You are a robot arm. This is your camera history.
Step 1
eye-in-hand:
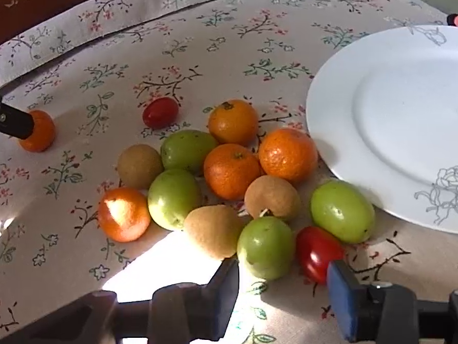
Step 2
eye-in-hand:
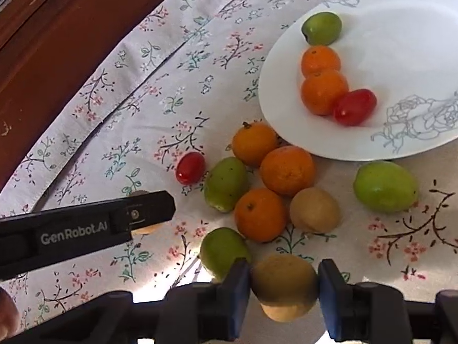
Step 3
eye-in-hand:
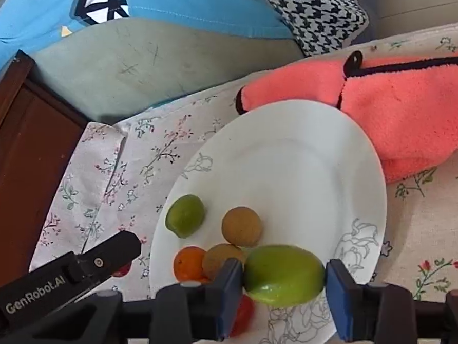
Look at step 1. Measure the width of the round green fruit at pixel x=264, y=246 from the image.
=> About 2.6 centimeters.
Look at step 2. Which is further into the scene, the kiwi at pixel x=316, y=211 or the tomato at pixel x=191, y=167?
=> My answer is the tomato.
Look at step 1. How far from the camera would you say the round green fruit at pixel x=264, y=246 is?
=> Its depth is about 16.7 centimeters.
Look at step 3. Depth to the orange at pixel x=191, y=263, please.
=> Maybe 26.3 centimeters.
